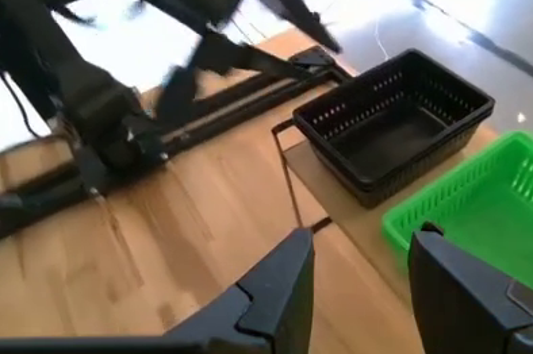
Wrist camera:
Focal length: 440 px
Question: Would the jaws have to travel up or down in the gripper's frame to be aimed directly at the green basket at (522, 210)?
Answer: down

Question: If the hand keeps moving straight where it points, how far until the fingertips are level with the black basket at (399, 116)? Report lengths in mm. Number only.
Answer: 391

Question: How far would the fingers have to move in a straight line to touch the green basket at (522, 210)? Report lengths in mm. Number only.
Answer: 325

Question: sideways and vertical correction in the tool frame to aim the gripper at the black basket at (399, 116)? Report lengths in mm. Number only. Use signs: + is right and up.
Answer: [+77, -62]

